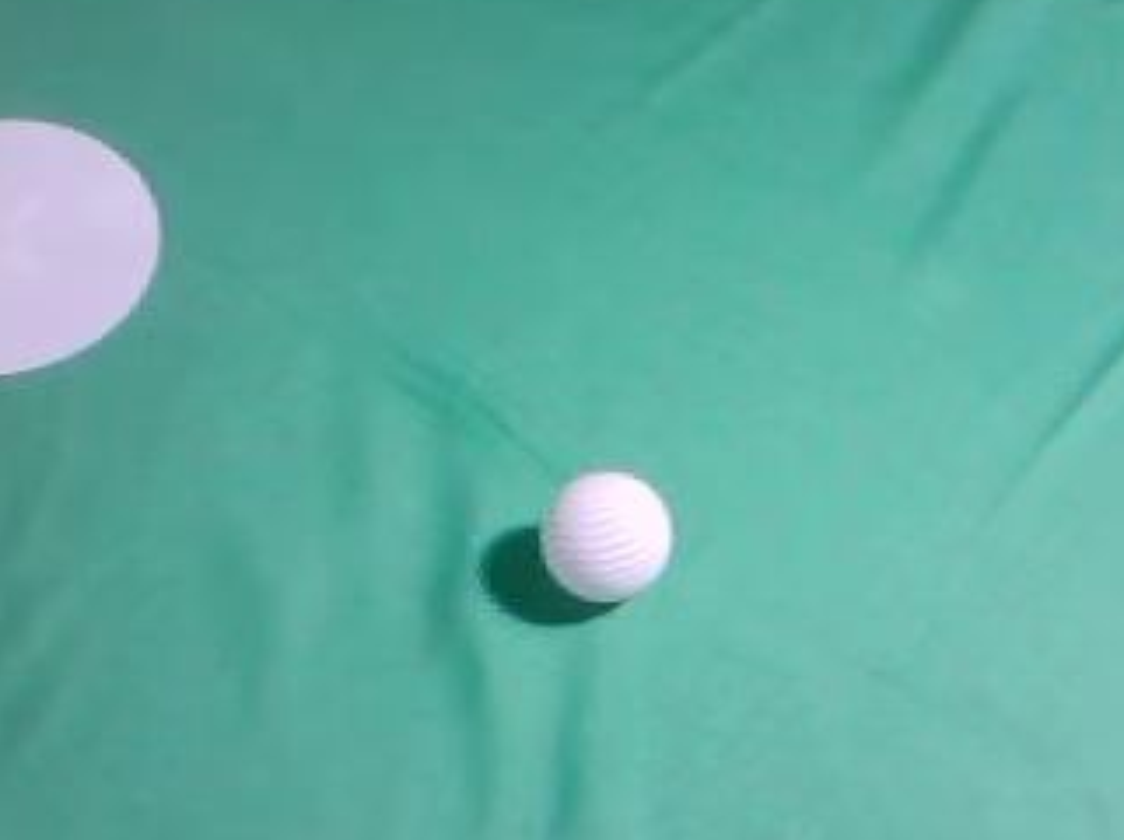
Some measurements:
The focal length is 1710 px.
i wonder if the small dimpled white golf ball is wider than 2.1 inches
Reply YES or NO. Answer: NO
